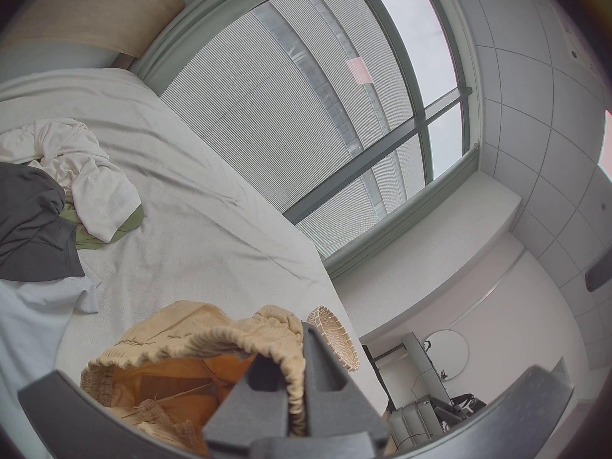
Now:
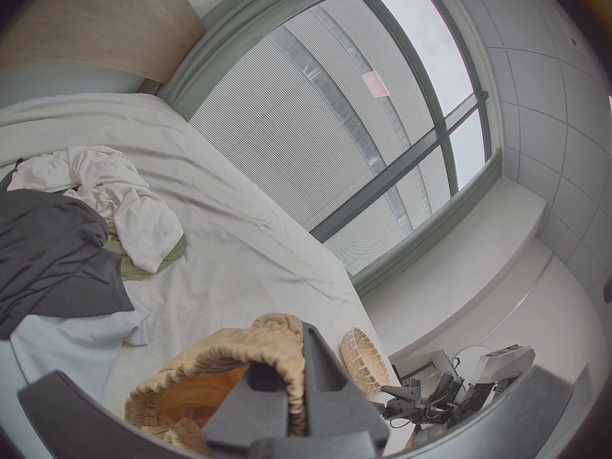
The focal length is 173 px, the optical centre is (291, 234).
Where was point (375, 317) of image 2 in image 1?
[346, 299]
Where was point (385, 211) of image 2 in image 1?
[360, 196]
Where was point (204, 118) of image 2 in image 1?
[177, 94]
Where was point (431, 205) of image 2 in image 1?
[407, 194]
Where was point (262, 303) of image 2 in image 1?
[222, 277]
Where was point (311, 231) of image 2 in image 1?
[284, 213]
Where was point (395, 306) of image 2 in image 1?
[366, 288]
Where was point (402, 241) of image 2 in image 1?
[375, 225]
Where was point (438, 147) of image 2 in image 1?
[415, 135]
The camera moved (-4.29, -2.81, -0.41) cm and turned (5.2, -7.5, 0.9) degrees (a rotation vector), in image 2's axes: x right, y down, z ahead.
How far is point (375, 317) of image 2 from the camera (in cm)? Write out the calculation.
Match in image 1: (346, 299)
Lens distortion: too large to triangulate
Depth by eye ≈ 169.9 cm
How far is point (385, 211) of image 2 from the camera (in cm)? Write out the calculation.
Match in image 1: (360, 196)
Lens distortion: too large to triangulate
Depth by eye ≈ 145.2 cm
